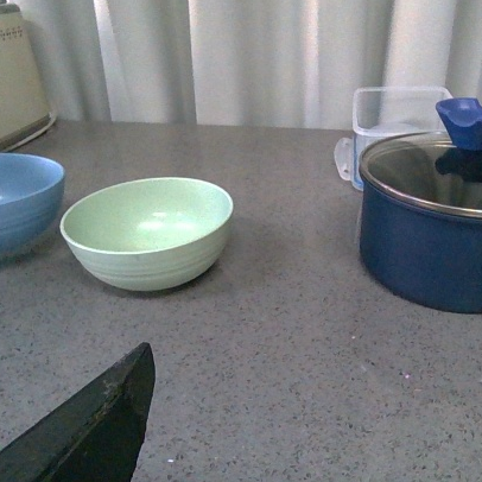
the glossy pale mint-green round bowl near column 146, row 235 approach depth from the fingertips:
0.307m.
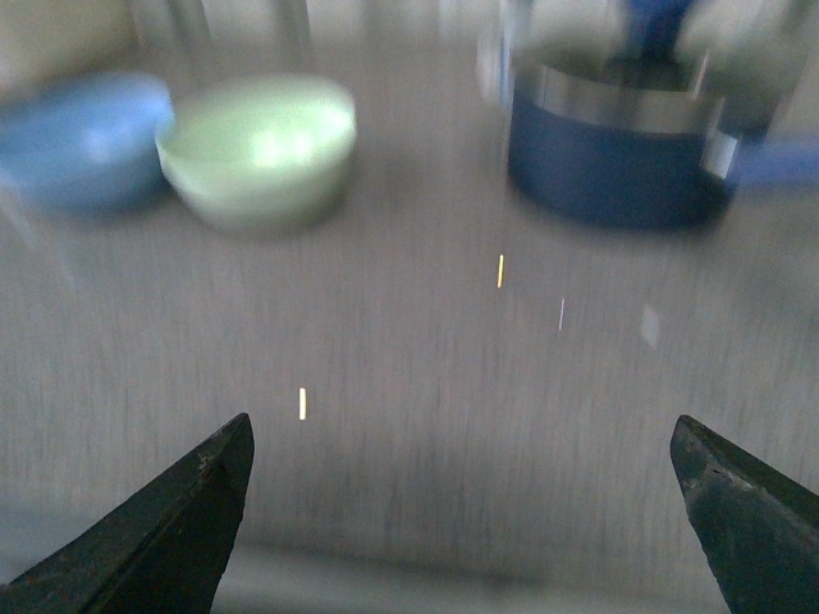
the glossy pale mint-green round bowl near column 257, row 150 approach depth from the fingertips:
0.336m.
